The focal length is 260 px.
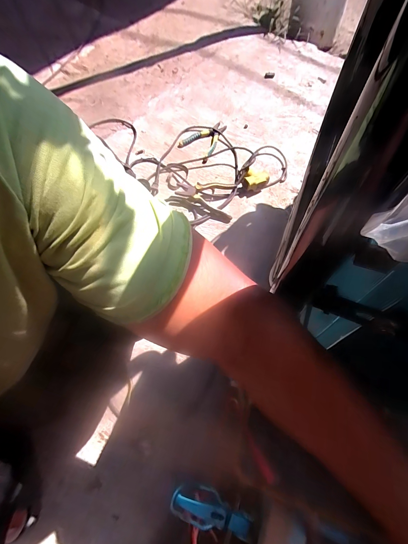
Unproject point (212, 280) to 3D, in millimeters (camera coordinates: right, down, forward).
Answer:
(7, 6, 199)

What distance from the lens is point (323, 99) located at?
113.6 cm

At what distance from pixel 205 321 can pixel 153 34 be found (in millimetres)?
1726

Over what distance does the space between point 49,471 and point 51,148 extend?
2.090 ft

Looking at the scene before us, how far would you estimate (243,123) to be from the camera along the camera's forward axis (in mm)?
1022

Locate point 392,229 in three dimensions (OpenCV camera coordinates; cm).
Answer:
(8.6, -2.0, 12.1)

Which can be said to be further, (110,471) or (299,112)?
(299,112)

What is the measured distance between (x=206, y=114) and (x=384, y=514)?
1.15 meters

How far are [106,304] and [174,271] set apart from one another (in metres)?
0.05

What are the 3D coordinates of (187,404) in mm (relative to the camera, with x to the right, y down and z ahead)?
(-38, 305, 608)

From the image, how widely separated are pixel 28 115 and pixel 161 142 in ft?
2.96

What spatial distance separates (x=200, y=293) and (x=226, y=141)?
92.2cm

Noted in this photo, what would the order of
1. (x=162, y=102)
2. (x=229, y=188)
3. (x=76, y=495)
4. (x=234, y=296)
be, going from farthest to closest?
(x=162, y=102) → (x=229, y=188) → (x=76, y=495) → (x=234, y=296)

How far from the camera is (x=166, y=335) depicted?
7.70 inches

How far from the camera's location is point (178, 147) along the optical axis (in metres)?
0.94

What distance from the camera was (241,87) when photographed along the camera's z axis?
111.4 cm

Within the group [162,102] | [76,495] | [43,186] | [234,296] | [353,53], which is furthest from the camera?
[162,102]

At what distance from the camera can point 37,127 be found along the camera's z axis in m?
0.15

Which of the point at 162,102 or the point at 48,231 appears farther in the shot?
the point at 162,102

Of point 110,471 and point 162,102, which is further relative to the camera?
point 162,102

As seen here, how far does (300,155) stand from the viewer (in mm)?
970

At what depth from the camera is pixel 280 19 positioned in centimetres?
145.1

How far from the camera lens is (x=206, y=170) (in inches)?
35.80
